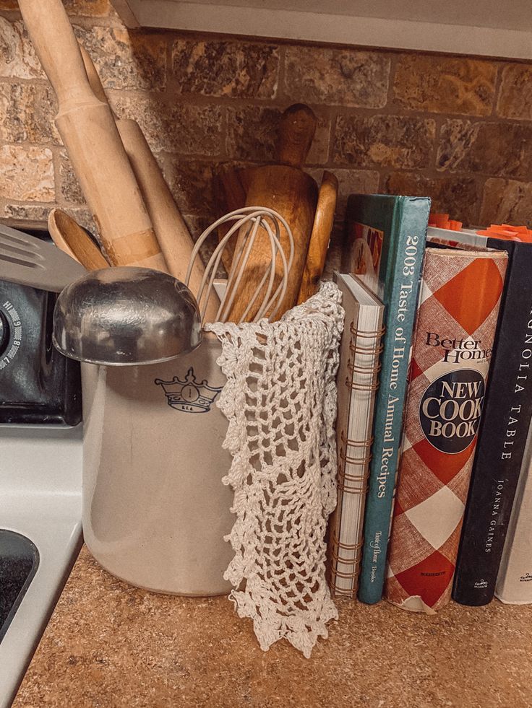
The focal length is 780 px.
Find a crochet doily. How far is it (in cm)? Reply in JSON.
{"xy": [283, 465], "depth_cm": 51.0}
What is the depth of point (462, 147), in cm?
71.5
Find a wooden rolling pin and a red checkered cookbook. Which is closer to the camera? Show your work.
Wooden rolling pin: at (155, 196), depth ≈ 61.2 cm
Red checkered cookbook: at (442, 421), depth ≈ 51.3 cm
Depths: 51.3 < 61.2
Closer: red checkered cookbook
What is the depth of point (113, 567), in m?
0.55
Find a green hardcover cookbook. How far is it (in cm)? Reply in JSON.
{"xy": [397, 286], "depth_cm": 49.4}
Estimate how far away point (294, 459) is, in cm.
51.0
